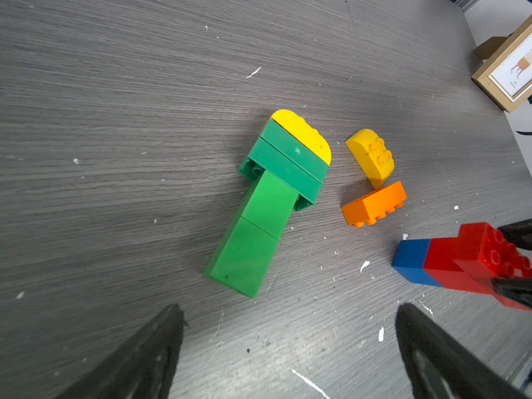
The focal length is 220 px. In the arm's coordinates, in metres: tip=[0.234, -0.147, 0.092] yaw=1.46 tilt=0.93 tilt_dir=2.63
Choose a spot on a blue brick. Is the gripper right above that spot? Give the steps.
Blue brick: at (409, 259)
Going straight down, the gripper lands at: (235, 303)
Offset right in the image ≈ 0.169 m
Offset up in the image ≈ 0.033 m
Image right, in the arm's axes = (cos(yaw), sin(yaw)) = (cos(1.46), sin(1.46)) = (0.111, 0.994)
Image up, in the arm's axes = (-sin(yaw), cos(yaw)) = (-0.994, 0.111)
Move = offset right × image right + offset up × image up = 0.169 × (0.111, 0.994) + 0.033 × (-0.994, 0.111) = (-0.014, 0.172) m
Goal = tip + move = (0.234, -0.147) + (-0.014, 0.172) = (0.220, 0.025) m
Distance to move = √((-0.014)² + 0.172²) = 0.173 m
Lined up (within 0.02 m)? 0.173 ≥ 0.02, so no
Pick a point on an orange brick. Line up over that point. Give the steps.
Orange brick: at (369, 208)
Going straight down, the gripper lands at: (235, 303)
Offset right in the image ≈ 0.108 m
Offset up in the image ≈ 0.071 m
Image right, in the arm's axes = (cos(yaw), sin(yaw)) = (cos(1.46), sin(1.46)) = (0.111, 0.994)
Image up, in the arm's axes = (-sin(yaw), cos(yaw)) = (-0.994, 0.111)
Move = offset right × image right + offset up × image up = 0.108 × (0.111, 0.994) + 0.071 × (-0.994, 0.111) = (-0.059, 0.115) m
Goal = tip + move = (0.234, -0.147) + (-0.059, 0.115) = (0.175, -0.032) m
Distance to move = √((-0.059)² + 0.115²) = 0.129 m
Lined up to begin with (within 0.02 m)? 0.129 ≥ 0.02, so no
